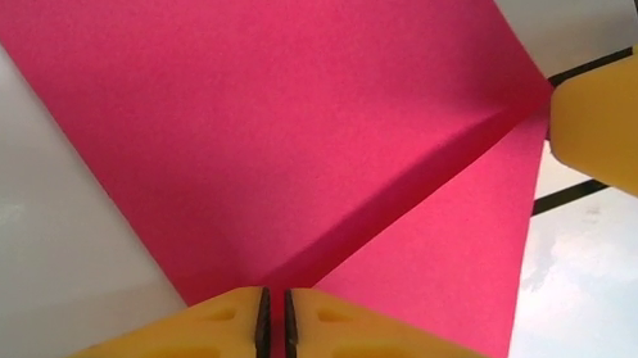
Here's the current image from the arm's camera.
Relative to where the jaws point in the wrist view, the paper at 243,7 is forty-six millimetres up.
Compared with the fingertips, the paper at 243,7 sits off to the side by eight millimetres to the left.
